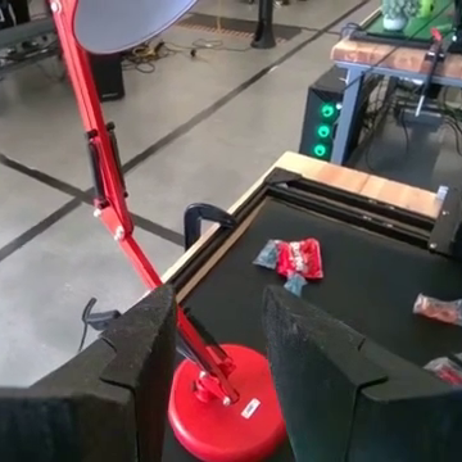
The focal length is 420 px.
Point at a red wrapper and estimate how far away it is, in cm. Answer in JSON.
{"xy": [299, 254], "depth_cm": 68.8}
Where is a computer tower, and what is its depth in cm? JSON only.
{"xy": [108, 87], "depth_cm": 340.6}
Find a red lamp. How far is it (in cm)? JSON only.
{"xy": [225, 410], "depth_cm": 48.2}
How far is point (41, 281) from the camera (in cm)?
189.7
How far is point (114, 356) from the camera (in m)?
0.067
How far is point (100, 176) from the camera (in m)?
0.415
